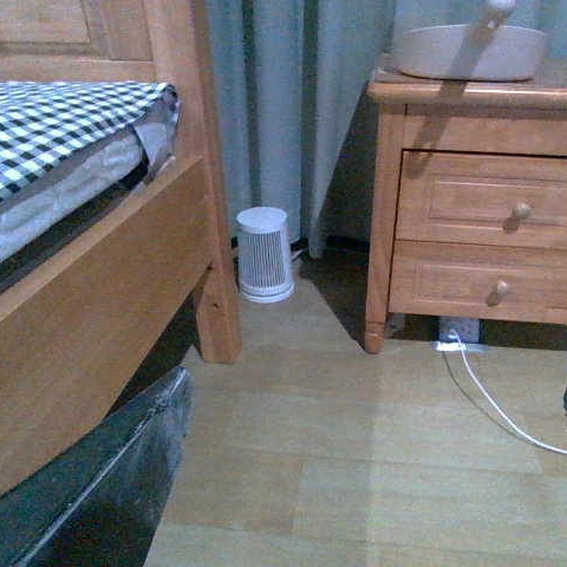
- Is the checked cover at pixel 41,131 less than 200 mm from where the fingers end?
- No.
